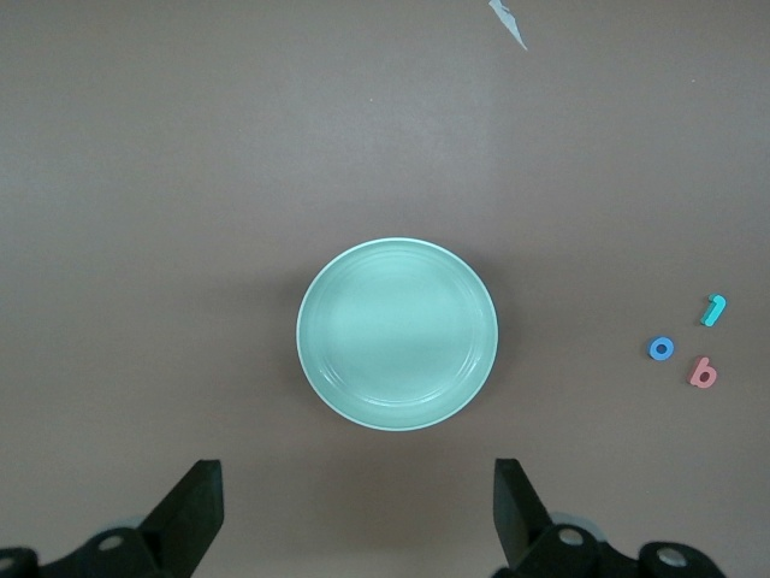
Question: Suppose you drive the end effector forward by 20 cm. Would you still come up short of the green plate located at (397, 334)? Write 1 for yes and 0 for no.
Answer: 1

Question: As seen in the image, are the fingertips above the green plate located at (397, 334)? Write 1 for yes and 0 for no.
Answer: 0

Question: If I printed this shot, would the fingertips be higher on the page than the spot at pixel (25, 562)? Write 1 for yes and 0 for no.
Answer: 1

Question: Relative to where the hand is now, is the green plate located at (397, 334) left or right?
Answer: right

